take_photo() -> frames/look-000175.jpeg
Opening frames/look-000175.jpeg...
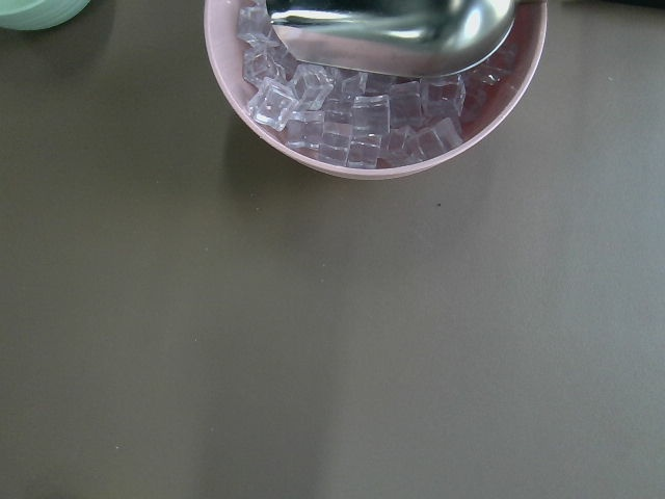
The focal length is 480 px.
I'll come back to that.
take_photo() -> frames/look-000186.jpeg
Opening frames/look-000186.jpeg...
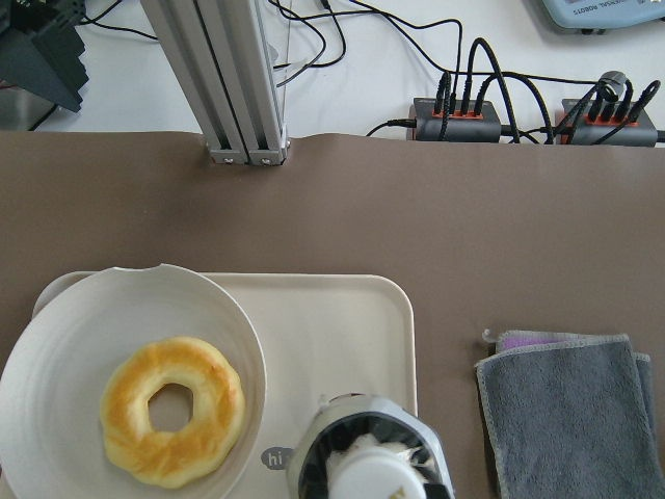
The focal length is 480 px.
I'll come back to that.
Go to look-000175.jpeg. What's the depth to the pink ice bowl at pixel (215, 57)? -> 287 millimetres
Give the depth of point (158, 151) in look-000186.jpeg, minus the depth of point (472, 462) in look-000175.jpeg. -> 105 millimetres
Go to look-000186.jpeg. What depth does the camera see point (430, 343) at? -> 391 millimetres
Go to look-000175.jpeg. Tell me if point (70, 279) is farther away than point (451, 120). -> yes
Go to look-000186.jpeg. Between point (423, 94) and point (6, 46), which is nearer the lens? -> point (6, 46)
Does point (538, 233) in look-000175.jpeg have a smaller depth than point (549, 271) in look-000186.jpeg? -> yes
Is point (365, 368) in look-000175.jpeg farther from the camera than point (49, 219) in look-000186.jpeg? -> no
